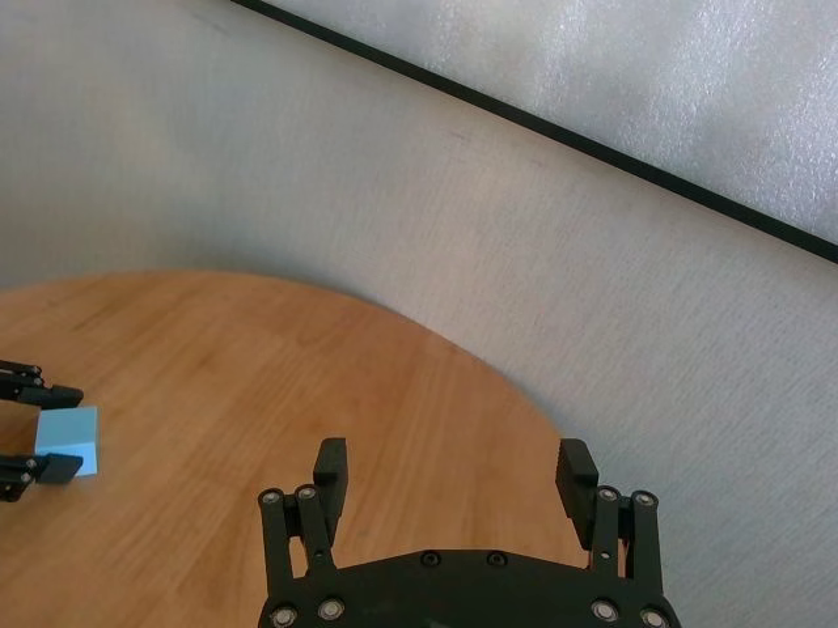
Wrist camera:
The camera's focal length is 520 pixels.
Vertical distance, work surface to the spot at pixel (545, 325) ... 71 mm
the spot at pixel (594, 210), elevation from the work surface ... 193 mm
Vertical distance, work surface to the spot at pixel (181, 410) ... 0 mm
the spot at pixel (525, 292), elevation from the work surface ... 93 mm
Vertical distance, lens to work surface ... 310 mm
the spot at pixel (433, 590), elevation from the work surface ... 215 mm
